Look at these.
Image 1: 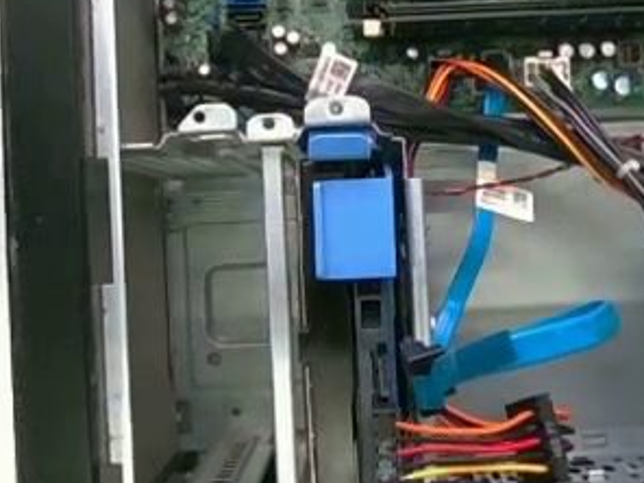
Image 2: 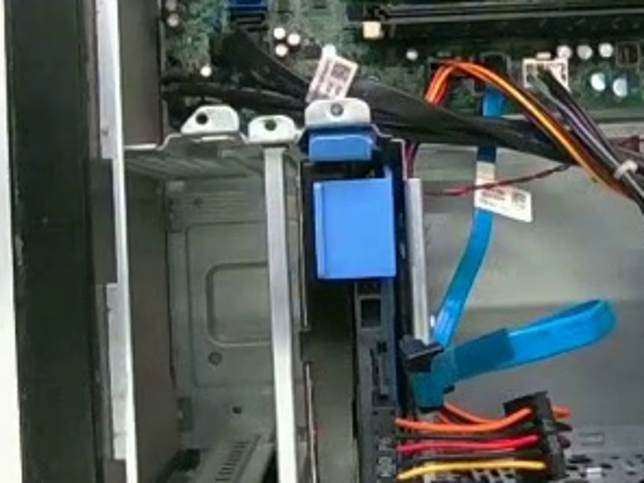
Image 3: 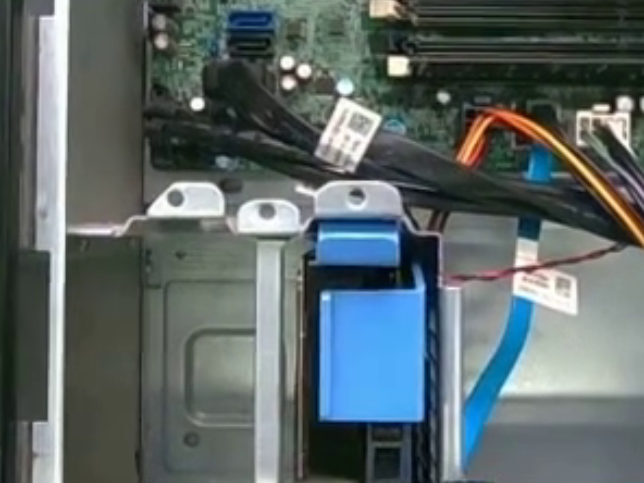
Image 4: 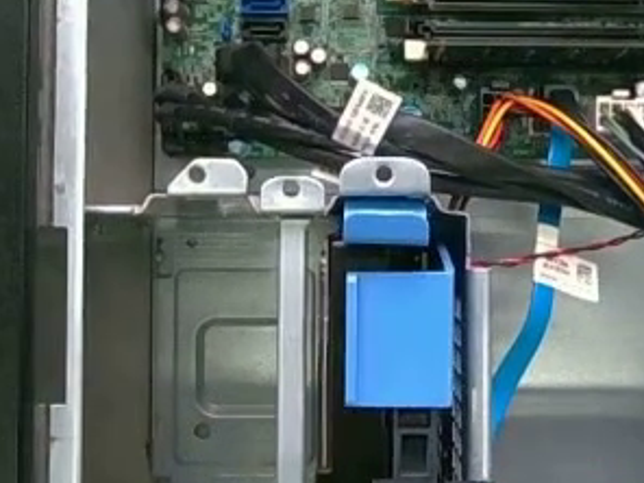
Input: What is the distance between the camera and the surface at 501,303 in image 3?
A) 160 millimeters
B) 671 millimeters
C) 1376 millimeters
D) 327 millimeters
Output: D)
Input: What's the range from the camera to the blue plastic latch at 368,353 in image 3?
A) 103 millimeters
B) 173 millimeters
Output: B)
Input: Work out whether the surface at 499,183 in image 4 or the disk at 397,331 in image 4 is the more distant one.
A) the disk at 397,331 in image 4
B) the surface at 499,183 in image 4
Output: B)
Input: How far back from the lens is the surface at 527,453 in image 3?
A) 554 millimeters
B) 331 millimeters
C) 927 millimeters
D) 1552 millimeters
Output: B)
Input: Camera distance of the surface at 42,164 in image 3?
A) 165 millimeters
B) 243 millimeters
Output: A)
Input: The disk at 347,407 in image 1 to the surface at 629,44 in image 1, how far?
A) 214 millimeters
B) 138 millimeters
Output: A)
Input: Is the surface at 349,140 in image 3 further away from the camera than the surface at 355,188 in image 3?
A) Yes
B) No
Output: A)
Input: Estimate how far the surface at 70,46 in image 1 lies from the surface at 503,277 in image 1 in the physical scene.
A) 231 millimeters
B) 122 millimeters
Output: A)
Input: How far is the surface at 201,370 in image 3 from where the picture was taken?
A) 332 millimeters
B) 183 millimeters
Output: A)
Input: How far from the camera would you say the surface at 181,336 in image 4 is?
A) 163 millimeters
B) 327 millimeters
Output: B)
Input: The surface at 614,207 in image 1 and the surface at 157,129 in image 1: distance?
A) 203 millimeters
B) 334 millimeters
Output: A)
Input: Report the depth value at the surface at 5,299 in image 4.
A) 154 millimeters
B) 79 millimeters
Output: A)
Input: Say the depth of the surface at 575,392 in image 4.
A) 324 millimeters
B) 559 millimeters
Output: A)
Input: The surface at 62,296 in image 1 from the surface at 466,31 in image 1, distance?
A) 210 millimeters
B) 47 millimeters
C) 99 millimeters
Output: A)
